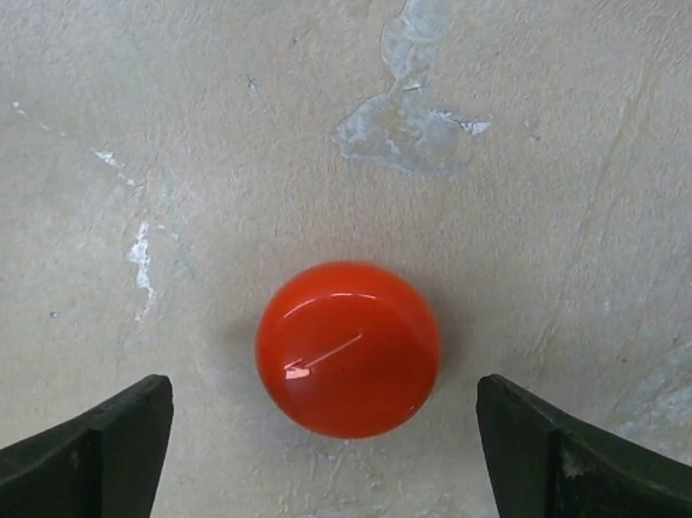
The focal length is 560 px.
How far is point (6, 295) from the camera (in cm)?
17.1
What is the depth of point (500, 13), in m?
0.13
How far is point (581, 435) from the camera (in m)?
0.10
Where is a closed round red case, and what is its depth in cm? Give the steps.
Position in the image: (348, 347)
Edge pixels: (256, 350), (441, 350)
Span in pixels = 441 - 256 = 185 px
True span: about 4.8 cm
Depth = focal length * true span / span in pixels = 560 * 4.8 / 185 = 14.5 cm
